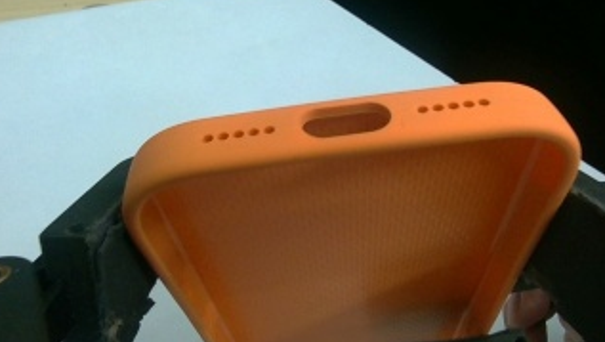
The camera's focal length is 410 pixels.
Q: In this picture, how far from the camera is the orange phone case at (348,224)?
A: Approximately 3 inches.
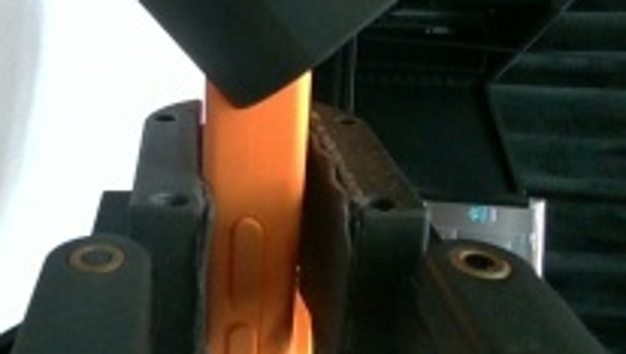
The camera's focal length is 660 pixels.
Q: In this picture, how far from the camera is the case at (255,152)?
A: Approximately 3 inches.
